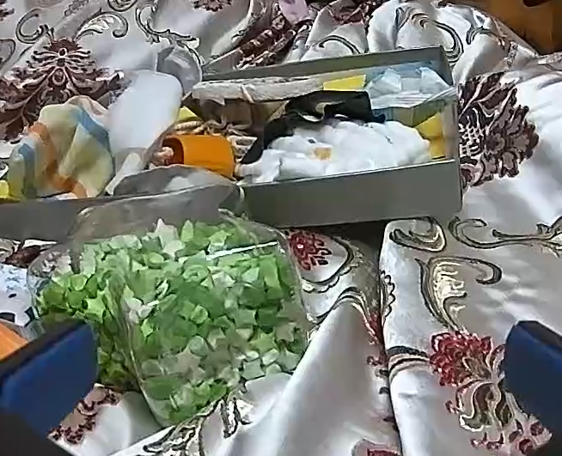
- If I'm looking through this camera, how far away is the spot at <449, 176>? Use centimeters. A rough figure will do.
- 37 cm.
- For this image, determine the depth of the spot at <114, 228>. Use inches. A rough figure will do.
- 14 in.
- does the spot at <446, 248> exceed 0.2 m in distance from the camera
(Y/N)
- Y.
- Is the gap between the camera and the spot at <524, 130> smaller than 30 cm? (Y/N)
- N.
